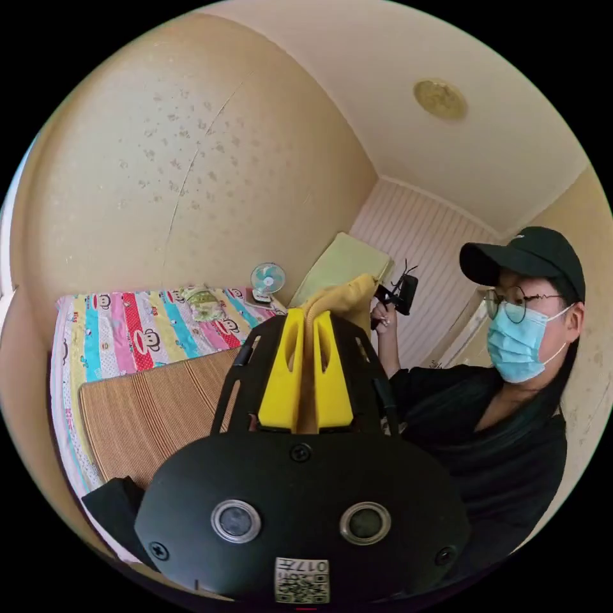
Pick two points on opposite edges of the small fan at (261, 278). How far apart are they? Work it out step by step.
True size ~ 40.6 cm
Opposite edges: (252, 271), (277, 291)
Apparent size = sqrt((277 - 252)**2 + (291 - 271)**2) = 32 px
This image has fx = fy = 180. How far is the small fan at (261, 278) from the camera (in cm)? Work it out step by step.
Depth = focal length * true size / apparent size = 180 * 40.6 / 32 = 228.4 cm
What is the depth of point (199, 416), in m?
0.872
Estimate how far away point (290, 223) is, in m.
2.137
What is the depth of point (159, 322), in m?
1.177
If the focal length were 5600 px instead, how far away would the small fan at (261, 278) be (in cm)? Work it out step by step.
Depth = focal length * true size / apparent size = 5600 * 40.6 / 32 = 7105.0 cm
